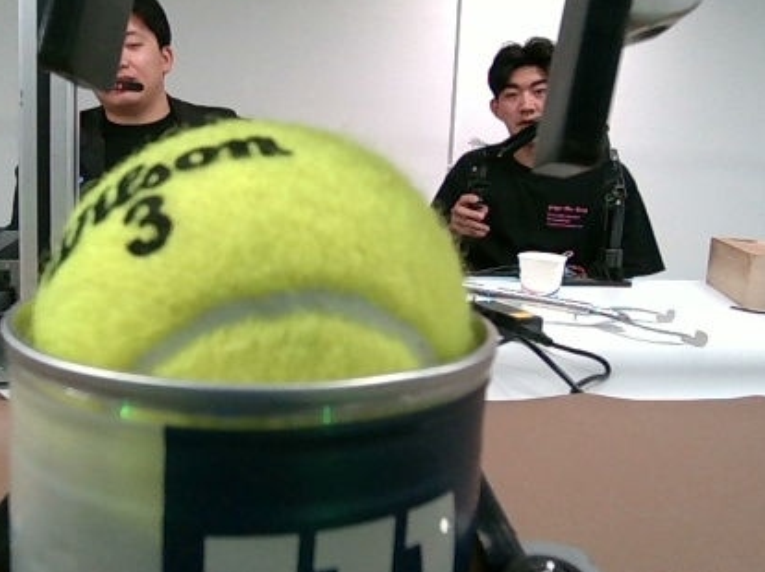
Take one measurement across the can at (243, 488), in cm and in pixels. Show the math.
True size ≈ 6.6 cm
Edges: (12, 488), (479, 488)
Size in the image = 479 - 12 = 467 px
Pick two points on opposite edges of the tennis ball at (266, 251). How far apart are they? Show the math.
True size ≈ 6.3 cm
Edges: (54, 251), (455, 251)
Size in the image = 455 - 54 = 401 px
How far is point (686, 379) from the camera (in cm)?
80.5
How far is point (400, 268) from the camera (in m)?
0.104
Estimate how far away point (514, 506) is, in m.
0.484
